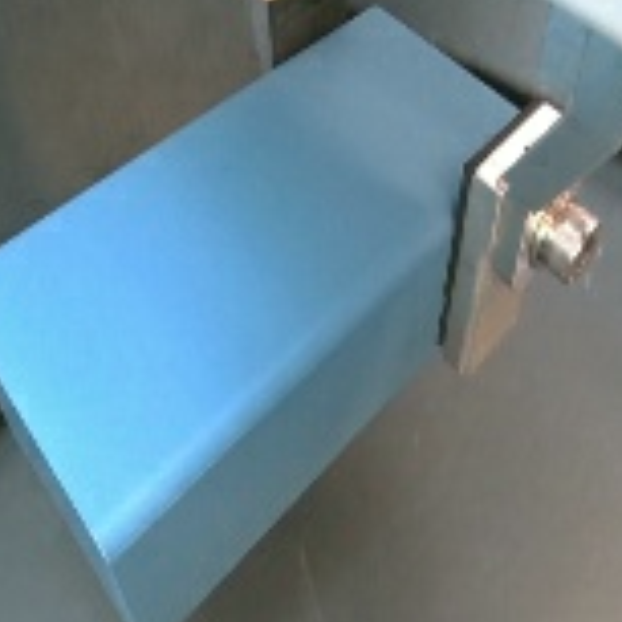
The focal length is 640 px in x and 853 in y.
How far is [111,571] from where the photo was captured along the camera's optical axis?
0.309ft

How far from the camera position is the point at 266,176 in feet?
0.44

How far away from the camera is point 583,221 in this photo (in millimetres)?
120

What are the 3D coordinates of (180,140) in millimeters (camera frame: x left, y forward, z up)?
(27, 139, 27)

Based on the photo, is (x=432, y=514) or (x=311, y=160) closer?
(x=311, y=160)

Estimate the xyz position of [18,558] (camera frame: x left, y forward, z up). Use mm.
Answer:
(76, 165, -48)

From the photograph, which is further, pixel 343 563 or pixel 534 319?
pixel 534 319

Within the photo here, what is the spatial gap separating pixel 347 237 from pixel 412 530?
7.5 cm

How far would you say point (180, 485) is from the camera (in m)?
0.10

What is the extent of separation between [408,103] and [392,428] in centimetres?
7.3

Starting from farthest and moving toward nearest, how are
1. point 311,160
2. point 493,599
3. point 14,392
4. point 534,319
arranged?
point 534,319 → point 493,599 → point 311,160 → point 14,392

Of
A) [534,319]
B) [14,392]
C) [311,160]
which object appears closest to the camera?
[14,392]

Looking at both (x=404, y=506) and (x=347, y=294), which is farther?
(x=404, y=506)

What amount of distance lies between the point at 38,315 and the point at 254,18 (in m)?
0.08

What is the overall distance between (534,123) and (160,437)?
0.259ft

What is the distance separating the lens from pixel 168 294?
0.382 feet

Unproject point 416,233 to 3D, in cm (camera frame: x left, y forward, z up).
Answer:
(-2.1, 12.6, 1.1)

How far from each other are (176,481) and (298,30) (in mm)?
95

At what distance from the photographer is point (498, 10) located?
26.2cm

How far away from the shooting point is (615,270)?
0.22 meters

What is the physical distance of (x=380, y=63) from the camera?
15.4cm

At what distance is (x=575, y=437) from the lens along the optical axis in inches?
7.32
